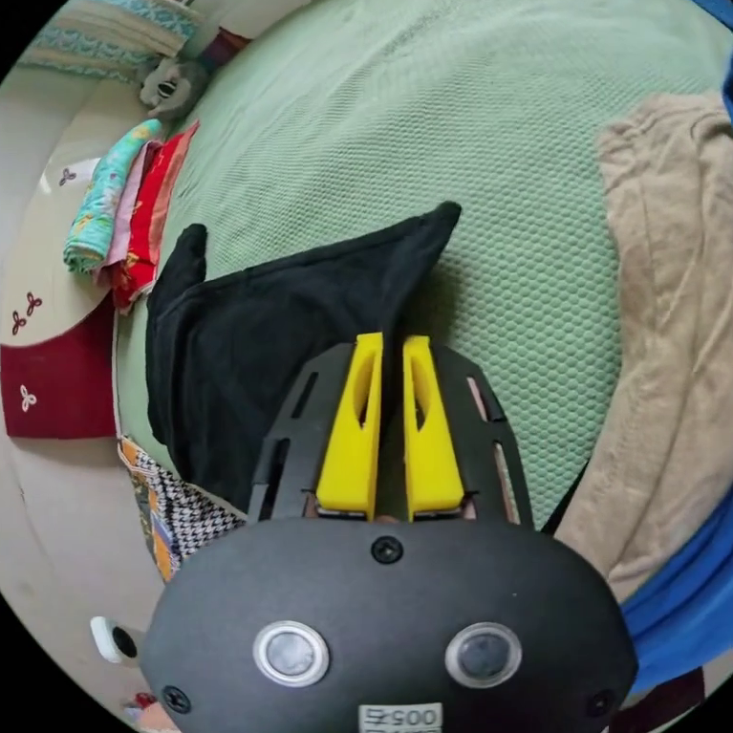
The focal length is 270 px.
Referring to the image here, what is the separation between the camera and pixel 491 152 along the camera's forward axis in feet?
0.564

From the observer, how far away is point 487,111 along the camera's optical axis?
16.7cm

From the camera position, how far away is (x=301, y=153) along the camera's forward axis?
300 millimetres

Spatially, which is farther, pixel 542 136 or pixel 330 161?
pixel 330 161

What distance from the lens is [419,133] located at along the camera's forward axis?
20.8 cm

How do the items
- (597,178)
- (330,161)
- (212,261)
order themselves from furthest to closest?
(212,261)
(330,161)
(597,178)

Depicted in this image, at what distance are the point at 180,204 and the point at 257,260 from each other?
23.06 inches

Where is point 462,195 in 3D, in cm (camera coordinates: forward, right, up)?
(19.1, 8.0, 14.7)

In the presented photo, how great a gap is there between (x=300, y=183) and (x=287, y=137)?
5.30 inches

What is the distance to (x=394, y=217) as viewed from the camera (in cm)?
22.6

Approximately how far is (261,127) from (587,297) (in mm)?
600

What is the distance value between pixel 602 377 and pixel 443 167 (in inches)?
8.89

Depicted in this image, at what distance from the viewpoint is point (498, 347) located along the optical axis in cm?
18.3

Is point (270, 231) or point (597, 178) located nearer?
point (597, 178)

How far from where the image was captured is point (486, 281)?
0.606ft

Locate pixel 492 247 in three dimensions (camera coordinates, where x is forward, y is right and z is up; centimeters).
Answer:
(18.0, 9.8, 9.2)

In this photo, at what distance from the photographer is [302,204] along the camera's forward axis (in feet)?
0.957

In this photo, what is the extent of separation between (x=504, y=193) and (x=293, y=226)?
24.3 cm

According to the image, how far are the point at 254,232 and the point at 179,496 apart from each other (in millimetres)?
876

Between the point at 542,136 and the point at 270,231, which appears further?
the point at 270,231

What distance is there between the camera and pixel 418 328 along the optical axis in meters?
0.215

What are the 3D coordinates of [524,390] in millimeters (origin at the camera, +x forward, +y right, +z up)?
(173, 114, -19)

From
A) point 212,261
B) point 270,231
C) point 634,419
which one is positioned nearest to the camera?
point 634,419
